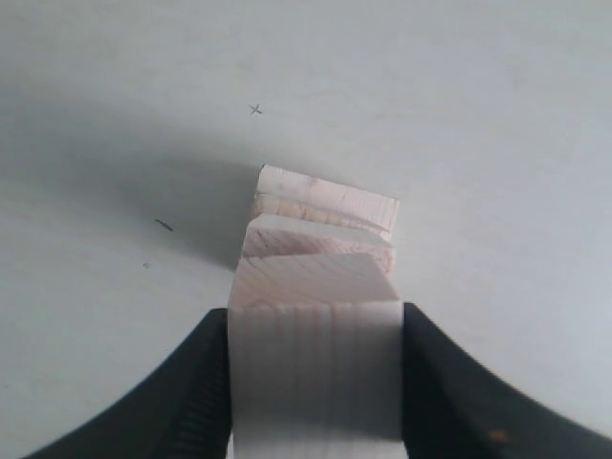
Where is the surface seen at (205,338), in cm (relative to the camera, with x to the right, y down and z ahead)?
(-2.1, 2.6, 9.8)

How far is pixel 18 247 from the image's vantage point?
0.345m

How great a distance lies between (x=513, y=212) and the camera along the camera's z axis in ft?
1.101

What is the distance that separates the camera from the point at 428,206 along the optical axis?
337 millimetres

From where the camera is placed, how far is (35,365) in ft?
1.143

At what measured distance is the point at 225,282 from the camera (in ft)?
1.124

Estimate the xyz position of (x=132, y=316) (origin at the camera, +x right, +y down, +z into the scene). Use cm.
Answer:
(-12.5, 7.7, 34.5)

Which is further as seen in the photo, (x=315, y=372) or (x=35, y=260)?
(x=35, y=260)

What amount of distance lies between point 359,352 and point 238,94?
0.878 ft

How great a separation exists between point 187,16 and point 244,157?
10.7 cm

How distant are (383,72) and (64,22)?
0.755 ft

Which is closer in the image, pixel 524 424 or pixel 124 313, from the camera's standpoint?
pixel 524 424

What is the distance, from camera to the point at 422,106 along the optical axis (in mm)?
334

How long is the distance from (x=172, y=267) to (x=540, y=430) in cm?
30.7

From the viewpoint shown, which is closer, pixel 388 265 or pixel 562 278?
pixel 388 265

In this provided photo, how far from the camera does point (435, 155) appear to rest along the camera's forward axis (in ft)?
1.101

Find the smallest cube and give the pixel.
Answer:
[316, 374]

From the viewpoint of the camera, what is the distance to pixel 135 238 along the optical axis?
0.343m
